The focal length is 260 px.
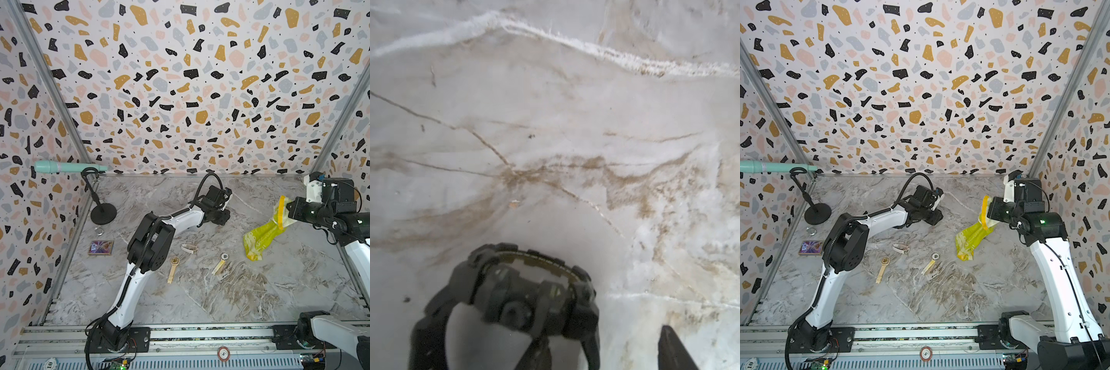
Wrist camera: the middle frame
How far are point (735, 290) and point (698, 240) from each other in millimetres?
31

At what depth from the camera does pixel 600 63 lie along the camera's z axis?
0.546 feet

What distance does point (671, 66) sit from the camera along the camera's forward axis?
0.540 feet

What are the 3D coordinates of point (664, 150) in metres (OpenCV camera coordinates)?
(0.067, -0.019, 0.149)

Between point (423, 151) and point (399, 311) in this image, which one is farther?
point (423, 151)

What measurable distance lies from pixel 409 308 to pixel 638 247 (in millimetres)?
114

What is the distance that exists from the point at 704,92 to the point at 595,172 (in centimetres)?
9.1

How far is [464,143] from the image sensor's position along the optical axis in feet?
0.506

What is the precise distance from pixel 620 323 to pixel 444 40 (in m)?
0.182

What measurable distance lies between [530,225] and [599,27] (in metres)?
0.130

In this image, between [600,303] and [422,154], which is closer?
[600,303]

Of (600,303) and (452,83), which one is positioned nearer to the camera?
(600,303)

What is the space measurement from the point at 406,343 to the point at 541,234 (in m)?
0.074

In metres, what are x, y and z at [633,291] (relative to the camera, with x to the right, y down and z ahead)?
(0.041, 0.052, 0.129)

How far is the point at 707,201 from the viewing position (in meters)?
0.139

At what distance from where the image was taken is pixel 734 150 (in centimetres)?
14.7

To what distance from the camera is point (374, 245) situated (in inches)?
5.57

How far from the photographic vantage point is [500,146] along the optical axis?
0.503 ft

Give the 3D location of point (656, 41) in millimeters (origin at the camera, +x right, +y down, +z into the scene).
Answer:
(69, -91, 170)

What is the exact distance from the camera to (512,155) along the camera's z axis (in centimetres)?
15.1

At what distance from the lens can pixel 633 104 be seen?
158 millimetres
